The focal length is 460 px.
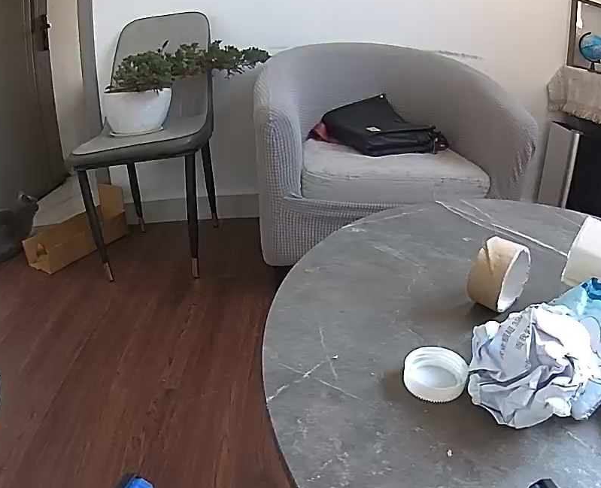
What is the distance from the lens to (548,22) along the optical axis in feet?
4.725

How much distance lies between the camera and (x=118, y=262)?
1.525 metres

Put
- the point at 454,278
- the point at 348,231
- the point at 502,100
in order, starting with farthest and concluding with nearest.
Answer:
the point at 502,100
the point at 348,231
the point at 454,278

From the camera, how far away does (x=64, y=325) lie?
1.193 meters

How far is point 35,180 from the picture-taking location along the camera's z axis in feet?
7.731

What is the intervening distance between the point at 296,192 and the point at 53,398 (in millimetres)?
752

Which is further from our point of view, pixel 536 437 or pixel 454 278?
pixel 454 278

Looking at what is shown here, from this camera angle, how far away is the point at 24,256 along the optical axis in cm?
167.4

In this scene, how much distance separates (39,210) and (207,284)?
142.7 centimetres

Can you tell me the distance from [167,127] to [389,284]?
127.7 centimetres

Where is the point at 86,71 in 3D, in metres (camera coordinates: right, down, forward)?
(-0.821, -0.708, 1.579)

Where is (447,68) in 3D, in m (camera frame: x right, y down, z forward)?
(0.445, -0.579, 1.349)

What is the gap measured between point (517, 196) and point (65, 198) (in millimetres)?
2198

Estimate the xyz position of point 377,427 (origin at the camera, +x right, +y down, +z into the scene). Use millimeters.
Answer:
(33, 78, 185)

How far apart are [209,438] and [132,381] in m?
0.272

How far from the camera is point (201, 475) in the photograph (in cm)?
73.1

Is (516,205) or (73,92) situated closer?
(516,205)

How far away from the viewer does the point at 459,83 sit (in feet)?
4.192

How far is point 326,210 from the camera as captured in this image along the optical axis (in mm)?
1126

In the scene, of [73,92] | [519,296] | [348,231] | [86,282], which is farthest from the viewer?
[73,92]

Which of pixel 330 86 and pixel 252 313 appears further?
pixel 330 86

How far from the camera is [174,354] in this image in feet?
3.459

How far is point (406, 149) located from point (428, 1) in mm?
666
